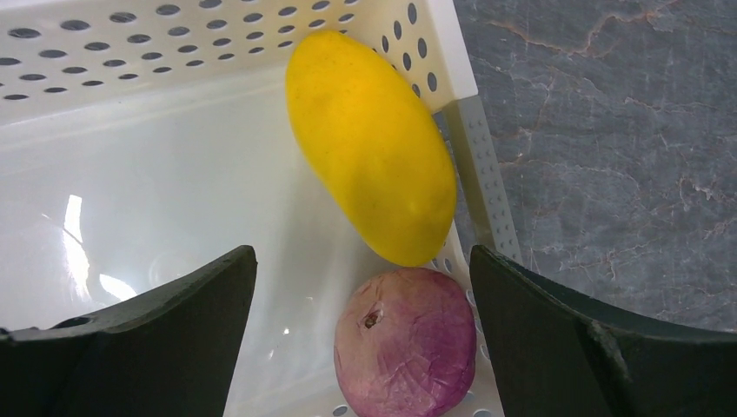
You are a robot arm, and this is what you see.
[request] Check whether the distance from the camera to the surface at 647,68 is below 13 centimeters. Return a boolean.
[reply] false
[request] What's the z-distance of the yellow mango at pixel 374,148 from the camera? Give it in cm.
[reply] 14.3
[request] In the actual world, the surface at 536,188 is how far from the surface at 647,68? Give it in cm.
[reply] 13.3
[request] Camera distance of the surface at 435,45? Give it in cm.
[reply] 14.9
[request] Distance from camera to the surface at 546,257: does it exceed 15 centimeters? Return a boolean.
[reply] true
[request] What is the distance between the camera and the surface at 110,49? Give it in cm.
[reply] 14.2
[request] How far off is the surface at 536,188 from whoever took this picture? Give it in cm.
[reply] 25.6
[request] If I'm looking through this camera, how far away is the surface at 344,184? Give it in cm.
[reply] 15.1
